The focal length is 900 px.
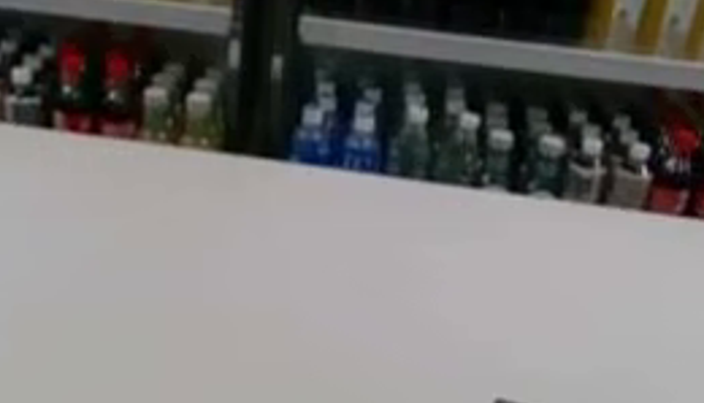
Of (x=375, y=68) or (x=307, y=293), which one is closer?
(x=307, y=293)

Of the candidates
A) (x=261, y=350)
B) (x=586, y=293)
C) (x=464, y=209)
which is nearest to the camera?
(x=261, y=350)

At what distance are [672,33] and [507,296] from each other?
93.4 centimetres

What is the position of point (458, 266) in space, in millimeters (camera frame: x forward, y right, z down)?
(590, 69, 43)

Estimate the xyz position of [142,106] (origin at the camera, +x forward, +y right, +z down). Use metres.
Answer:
(1.444, -0.341, -0.153)

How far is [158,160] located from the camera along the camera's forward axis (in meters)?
0.669

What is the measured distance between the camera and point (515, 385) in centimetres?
48.4

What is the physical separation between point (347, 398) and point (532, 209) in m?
0.283

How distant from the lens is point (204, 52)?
1.582m

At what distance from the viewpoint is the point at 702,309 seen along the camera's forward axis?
58.3 centimetres

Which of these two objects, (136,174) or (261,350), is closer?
(261,350)

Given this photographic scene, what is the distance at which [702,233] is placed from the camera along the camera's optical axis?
68.3cm

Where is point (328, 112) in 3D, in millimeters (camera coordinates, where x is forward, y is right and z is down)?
(1464, -39, -143)

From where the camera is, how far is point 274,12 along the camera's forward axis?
1.263 meters

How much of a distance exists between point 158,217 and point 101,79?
0.923m

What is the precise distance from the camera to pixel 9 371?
0.433 metres

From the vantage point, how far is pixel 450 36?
4.374 ft

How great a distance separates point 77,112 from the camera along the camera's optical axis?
1.417 m

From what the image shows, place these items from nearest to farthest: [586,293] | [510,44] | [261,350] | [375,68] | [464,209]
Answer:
[261,350], [586,293], [464,209], [510,44], [375,68]

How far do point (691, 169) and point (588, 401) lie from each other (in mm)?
1056

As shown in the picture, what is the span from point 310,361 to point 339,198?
19.8 centimetres

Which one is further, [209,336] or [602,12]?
[602,12]

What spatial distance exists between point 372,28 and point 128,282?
88.2cm
